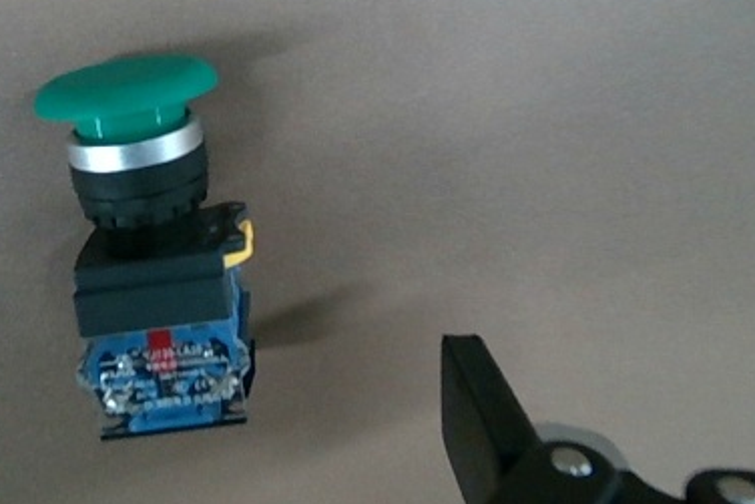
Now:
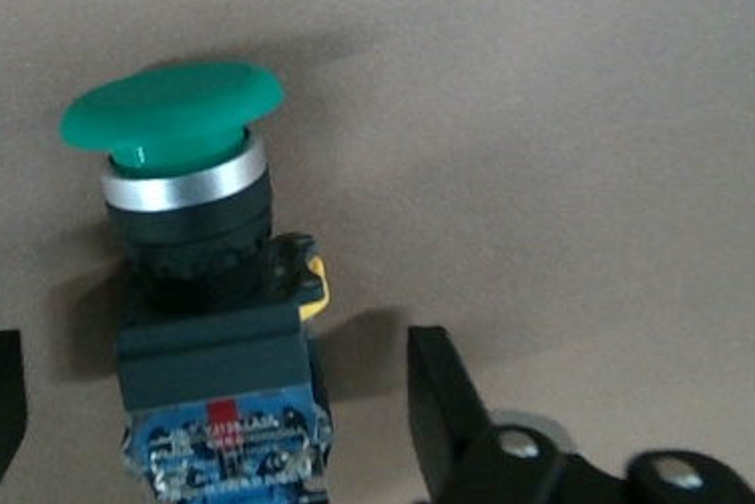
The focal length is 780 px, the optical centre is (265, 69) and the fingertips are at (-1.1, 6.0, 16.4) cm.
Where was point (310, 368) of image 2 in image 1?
[237, 308]
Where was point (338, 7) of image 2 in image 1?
[273, 11]
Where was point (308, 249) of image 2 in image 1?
[239, 213]
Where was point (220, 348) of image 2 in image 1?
[158, 287]
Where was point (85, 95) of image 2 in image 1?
[57, 78]
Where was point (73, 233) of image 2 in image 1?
[45, 194]
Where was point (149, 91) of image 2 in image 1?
[108, 75]
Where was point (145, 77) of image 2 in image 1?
[108, 65]
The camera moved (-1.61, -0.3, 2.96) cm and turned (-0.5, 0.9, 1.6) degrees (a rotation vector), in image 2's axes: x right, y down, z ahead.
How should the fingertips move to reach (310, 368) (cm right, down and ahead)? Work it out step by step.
Match in image 1: (237, 308)
Lens distortion: small
Corrected for the turn = (237, 308) rotated by (0.5, -0.9, -1.6) degrees = (231, 302)
Parallax in x = 231 - 310 = -79 px
Pixels from centre = 231 - 265 = -34 px
Depth = (focal length * move right - pixels from centre * move ahead) / parallax = (780 * (-1.61) - (-34) * 2.96) / (-79) = (-1255.8 - (-100.64)) / (-79) = -1155.16 / (-79) = 14.6 cm
Right of the camera = (x - centre x) * depth / focal length = (310 - 265) * 14.6 / 780 = 0.8 cm
Down from the camera = (y - centre y) * depth / focal length = (368 - 69) * 14.6 / 780 = 5.6 cm
Offset = (right, down, depth) - fingertips = (0.8, 5.6, 14.6) - (-1.1, 6.0, 16.4) = (1.9, -0.4, -1.8) cm
Would the fingertips close on that exact spot? yes
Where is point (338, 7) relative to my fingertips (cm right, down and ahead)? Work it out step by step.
Match in image 1: (273, 11)
Lens distortion: small
Corrected for the turn = (273, 11) rotated by (0.5, -0.9, -1.6) degrees = (259, 4)
Parallax in x = 259 - 338 = -79 px
Pixels from centre = 259 - 265 = -6 px
Depth = (focal length * move right - pixels from centre * move ahead) / parallax = (780 * (-1.61) - (-6) * 2.96) / (-79) = (-1255.8 - (-17.76)) / (-79) = -1238.04 / (-79) = 15.7 cm
Right of the camera = (x - centre x) * depth / focal length = (338 - 265) * 15.7 / 780 = 1.5 cm
Down from the camera = (y - centre y) * depth / focal length = (7 - 69) * 15.7 / 780 = -1.2 cm
Offset = (right, down, depth) - fingertips = (1.5, -1.2, 15.7) - (-1.1, 6.0, 16.4) = (2.6, -7.2, -0.7) cm
Would the fingertips close on that exact spot? no
